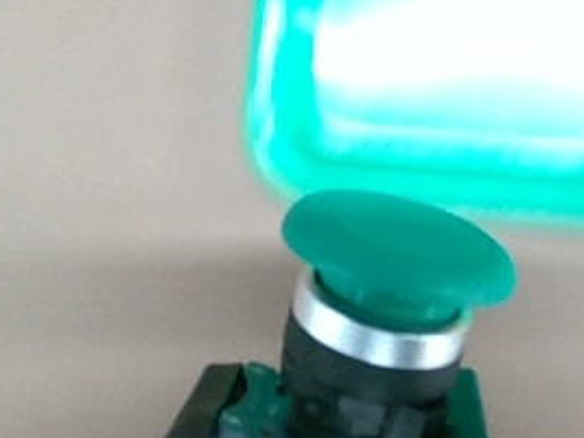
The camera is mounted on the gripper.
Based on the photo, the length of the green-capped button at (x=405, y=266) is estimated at 40 mm.
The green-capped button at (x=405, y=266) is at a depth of 136 mm.
